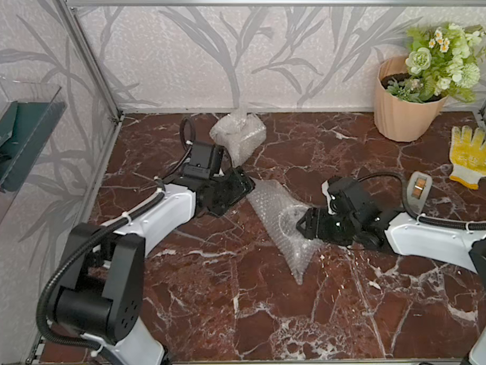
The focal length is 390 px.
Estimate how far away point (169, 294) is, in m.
0.872
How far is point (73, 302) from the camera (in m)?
0.469
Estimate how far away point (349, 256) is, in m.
0.926
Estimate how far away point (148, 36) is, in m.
1.067
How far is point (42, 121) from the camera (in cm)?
71.5
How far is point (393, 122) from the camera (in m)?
1.083
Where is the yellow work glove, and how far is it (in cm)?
(469, 156), 111.0 cm
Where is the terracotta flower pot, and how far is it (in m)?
(391, 111), 1.052 m
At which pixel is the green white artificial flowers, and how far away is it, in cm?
(442, 61), 96.7 cm
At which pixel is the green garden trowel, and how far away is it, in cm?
(23, 130), 76.1 cm
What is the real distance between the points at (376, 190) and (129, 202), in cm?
65.7
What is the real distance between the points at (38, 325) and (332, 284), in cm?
60.5
